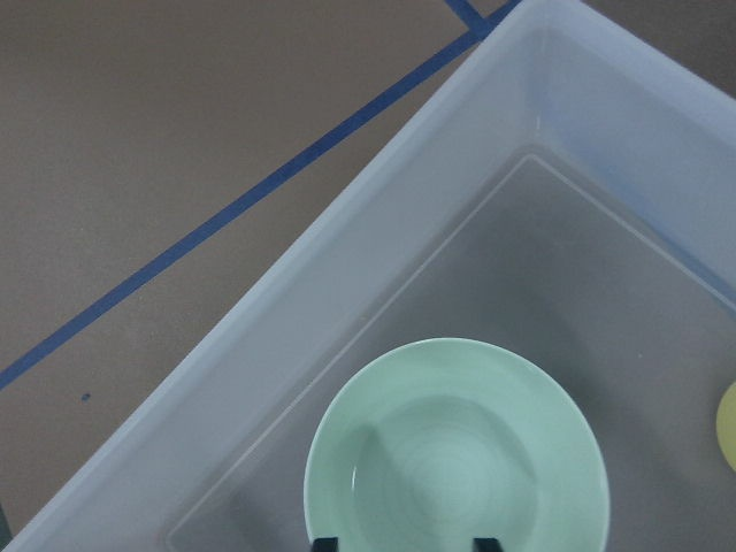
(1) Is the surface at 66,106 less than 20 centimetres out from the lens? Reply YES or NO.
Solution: NO
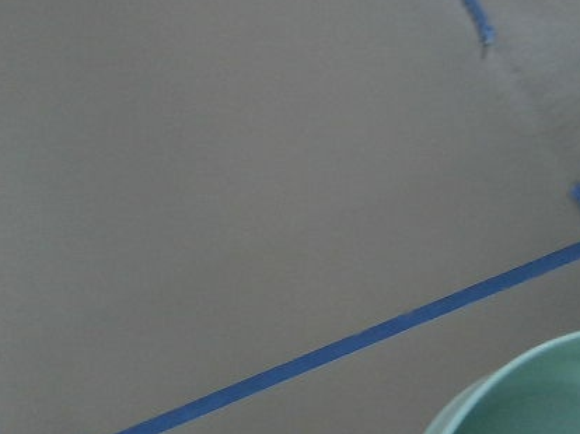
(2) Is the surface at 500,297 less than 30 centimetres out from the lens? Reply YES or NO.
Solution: NO
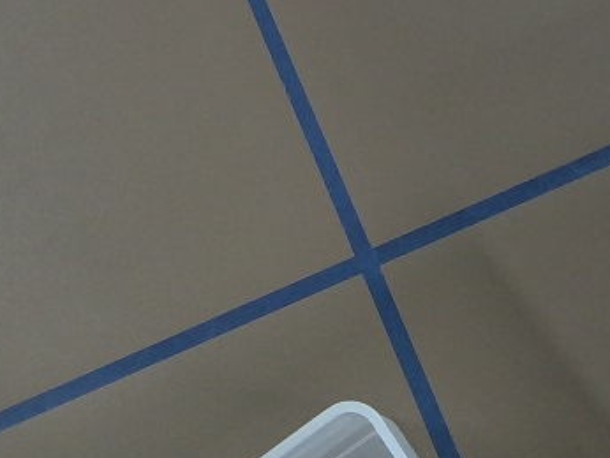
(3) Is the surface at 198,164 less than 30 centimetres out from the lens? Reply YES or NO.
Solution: NO
